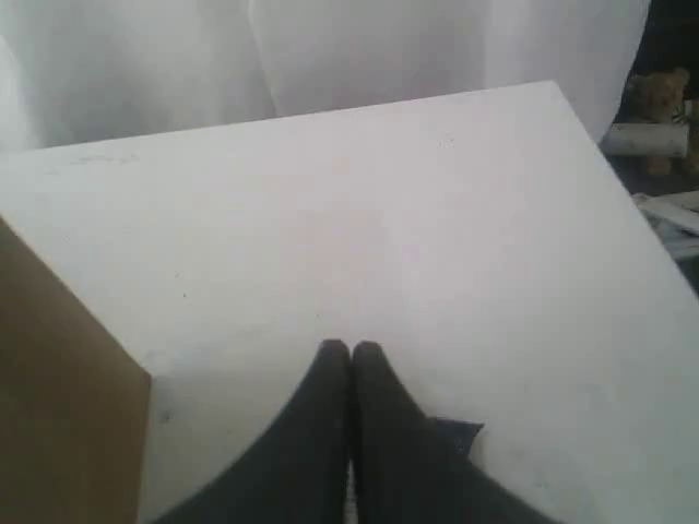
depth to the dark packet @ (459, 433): 13 inches.
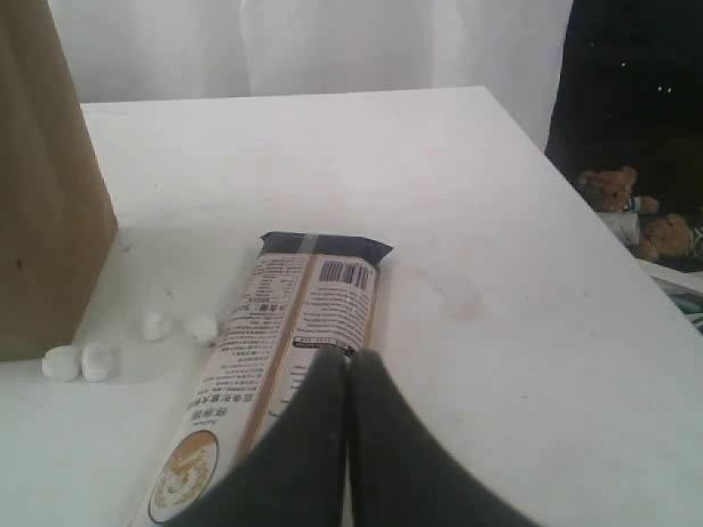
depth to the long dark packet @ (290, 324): 13 inches.
